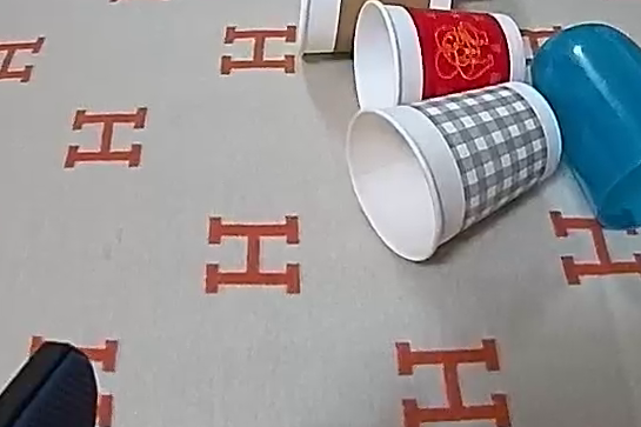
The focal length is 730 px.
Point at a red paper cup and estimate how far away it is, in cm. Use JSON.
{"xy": [411, 53], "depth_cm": 35.4}
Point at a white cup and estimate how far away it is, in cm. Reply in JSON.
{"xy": [431, 169], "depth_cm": 30.3}
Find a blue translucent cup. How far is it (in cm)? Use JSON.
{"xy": [640, 153], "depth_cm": 32.2}
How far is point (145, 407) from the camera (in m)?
0.292
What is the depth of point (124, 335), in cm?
31.4
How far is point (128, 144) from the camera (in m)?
0.391
